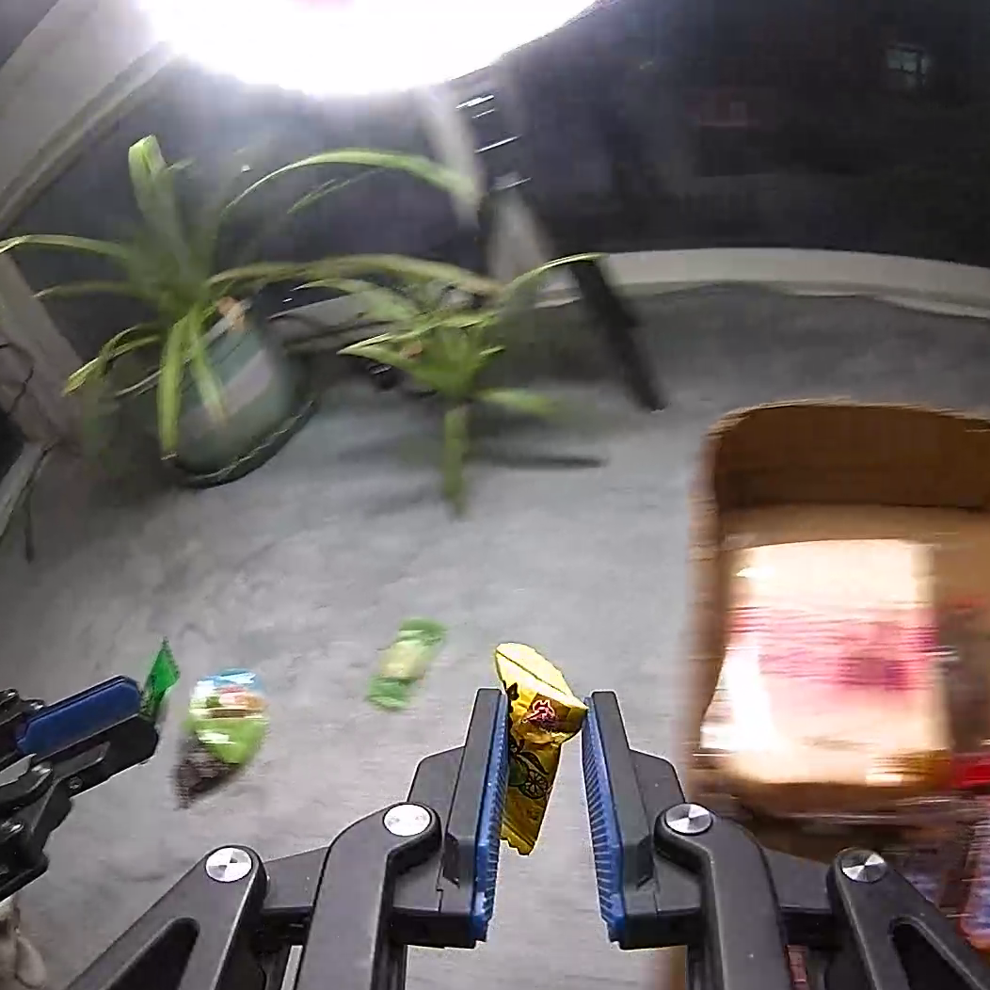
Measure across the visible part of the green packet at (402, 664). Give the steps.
True size ≈ 5.1 cm
Edges: (379, 706), (428, 620)
Size in pixels = √((428 − 379)² + (706 − 620)²) = 99 px
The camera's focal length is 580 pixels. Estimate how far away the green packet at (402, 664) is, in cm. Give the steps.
Depth = focal length × true size ÷ size in pixels = 580 × 5.1 ÷ 99 = 29.9 cm
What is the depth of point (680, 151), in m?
0.34
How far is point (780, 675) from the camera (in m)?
0.18
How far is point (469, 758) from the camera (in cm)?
9.8
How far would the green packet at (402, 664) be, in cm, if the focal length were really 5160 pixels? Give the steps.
Depth = focal length × true size ÷ size in pixels = 5160 × 5.1 ÷ 99 = 265.8 cm
